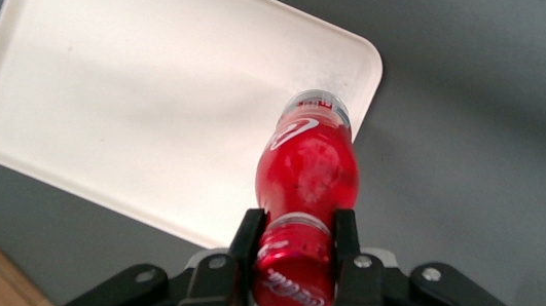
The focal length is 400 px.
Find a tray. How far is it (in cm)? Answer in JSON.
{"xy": [108, 54], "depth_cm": 41.1}
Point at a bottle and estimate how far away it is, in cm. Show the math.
Location: (304, 163)
Endpoints: (259, 206), (352, 207)
Span in pixels = √((352 − 259)² + (207 − 206)²) = 93 px
Physical span ≈ 3.7 cm
Distance = focal length × physical span ÷ span in pixels = 400 × 3.7 ÷ 93 = 15.9 cm
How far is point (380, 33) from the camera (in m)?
0.417
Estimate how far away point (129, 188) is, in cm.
42.3
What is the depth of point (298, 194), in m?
0.146
